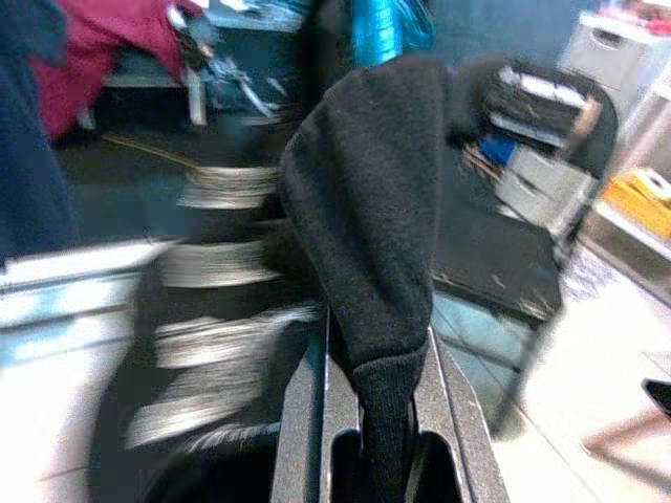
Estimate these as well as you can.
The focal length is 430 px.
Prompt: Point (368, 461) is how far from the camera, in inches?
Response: about 2.8 inches

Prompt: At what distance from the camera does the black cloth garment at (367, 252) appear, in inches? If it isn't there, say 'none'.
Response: about 3.2 inches

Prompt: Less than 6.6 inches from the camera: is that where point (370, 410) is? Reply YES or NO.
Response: YES

